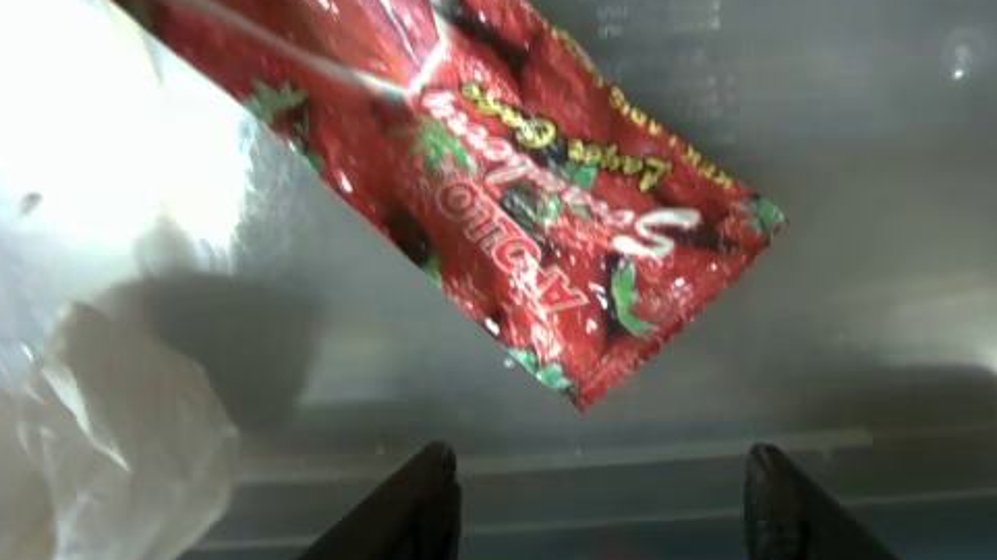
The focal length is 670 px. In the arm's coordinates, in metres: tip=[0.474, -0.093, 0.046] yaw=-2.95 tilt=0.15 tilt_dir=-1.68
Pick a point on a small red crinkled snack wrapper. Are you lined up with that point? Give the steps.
Small red crinkled snack wrapper: pixel (568, 218)
Spot straight below the gripper: (593, 361)
Offset right in the picture ≈ -0.005 m
Offset up in the picture ≈ 0.027 m
Picture right, in the arm's axes = (cos(yaw), sin(yaw)) = (cos(-2.95), sin(-2.95)) = (-0.982, -0.190)
Picture up, in the arm's axes = (-sin(yaw), cos(yaw)) = (0.190, -0.982)
Move = offset right × picture right + offset up × picture up = -0.005 × (-0.982, -0.190) + 0.027 × (0.190, -0.982) = (0.010, -0.026) m
Target = tip + move = (0.474, -0.093) + (0.010, -0.026) = (0.484, -0.119) m
Length of the move = √(0.010² + (-0.026)²) = 0.028 m
Lined up (within 0.02 m)? 0.028 ≥ 0.02, so no
